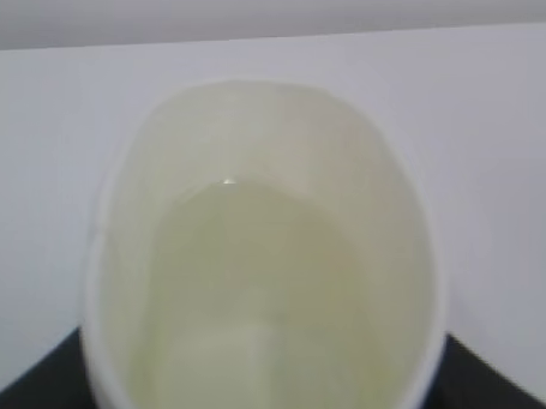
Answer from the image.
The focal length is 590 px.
Please tell me the depth of the point at (483, 168) as seen from the camera.
[a] 9.3 inches
[b] 5.5 inches
Answer: a
What distance separates the point at (93, 0) from the camera?
[a] 24.3 inches
[b] 12.5 inches
[c] 3.3 inches
[d] 6.4 inches
Answer: b
The point at (473, 49) — depth?
[a] 8.5 inches
[b] 12.7 inches
Answer: b
What's the distance from my viewpoint to the point at (453, 167)?
[a] 19.0 inches
[b] 9.3 inches
Answer: b
Please determine how far apart the point at (12, 46) and the point at (41, 34) are.
Answer: 0.7 inches
